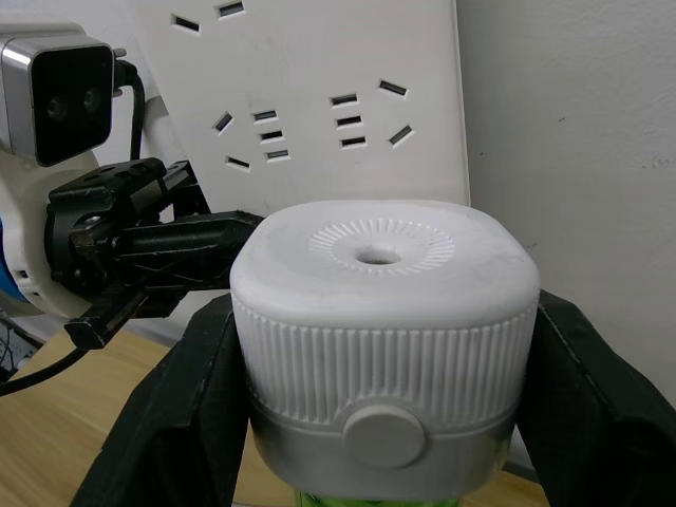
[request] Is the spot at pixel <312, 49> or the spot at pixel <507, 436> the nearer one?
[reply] The spot at pixel <507, 436>.
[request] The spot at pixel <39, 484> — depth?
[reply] Approx. 14.4 inches.
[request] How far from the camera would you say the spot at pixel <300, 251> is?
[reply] Approx. 3.1 inches.
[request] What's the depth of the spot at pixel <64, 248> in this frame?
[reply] Approx. 5.4 inches.
